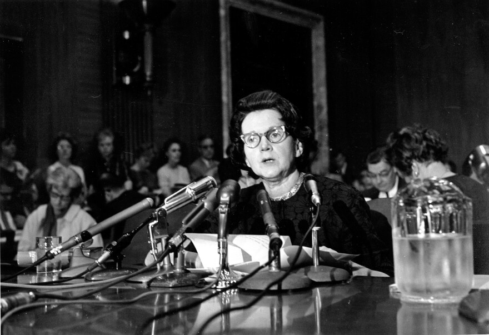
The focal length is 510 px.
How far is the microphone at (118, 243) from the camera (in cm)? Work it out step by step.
Edges: (86, 271), (153, 215)
Real size across the view ≈ 20.9 cm
Size in pixels = √((153 - 86)² + (271 - 215)²) = 87 px
Depth = focal length · real size / size in pixels = 510 · 20.9 / 87 = 122.5 cm
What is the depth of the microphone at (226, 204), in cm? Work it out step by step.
Edges: (236, 180), (218, 237)
Real size across the view ≈ 12.4 cm
Size in pixels = √((236 - 218)² + (237 - 180)²) = 60 px
Depth = focal length · real size / size in pixels = 510 · 12.4 / 60 = 105.4 cm
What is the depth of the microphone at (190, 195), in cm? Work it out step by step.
Edges: (155, 213), (215, 180)
Real size across the view ≈ 15.8 cm
Size in pixels = √((215 - 155)² + (213 - 180)²) = 68 px
Depth = focal length · real size / size in pixels = 510 · 15.8 / 68 = 118.5 cm
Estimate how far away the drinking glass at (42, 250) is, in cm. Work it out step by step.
Edges: (48, 236), (48, 273)
Real size across the view ≈ 11.0 cm
Size in pixels = 273 - 236 = 37 px
Depth = focal length · real size / size in pixels = 510 · 11.0 / 37 = 151.6 cm
